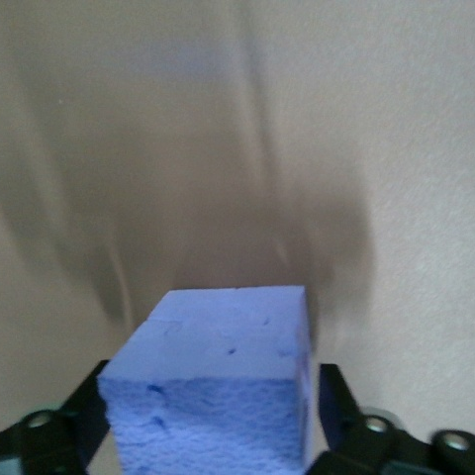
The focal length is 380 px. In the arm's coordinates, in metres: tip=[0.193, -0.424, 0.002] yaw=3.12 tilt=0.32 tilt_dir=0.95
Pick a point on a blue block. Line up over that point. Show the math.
Blue block: pixel (204, 391)
Where the gripper would land: (225, 367)
Gap right in the image ~ 0.009 m (measured in the arm's xy plane; from this camera angle, the point appears left of the landing spot)
Gap up in the image ~ 0.041 m (measured in the arm's xy plane; from this camera angle, the point appears below the landing spot)
Image right, in the arm's axes = (cos(yaw), sin(yaw)) = (cos(3.12), sin(3.12)) = (-1.000, 0.022)
Image up, in the arm's axes = (-sin(yaw), cos(yaw)) = (-0.022, -1.000)
Move = gap right * image right + gap up * image up = 0.009 * (-1.000, 0.022) + 0.041 * (-0.022, -1.000) = (-0.010, -0.041) m
New position = tip + move = (0.193, -0.424) + (-0.010, -0.041) = (0.183, -0.465) m
Length of the move = sqrt((-0.010)**2 + (-0.041)**2) = 0.042 m
Lined up to begin with (within 0.02 m)? 0.042 >= 0.02, so no
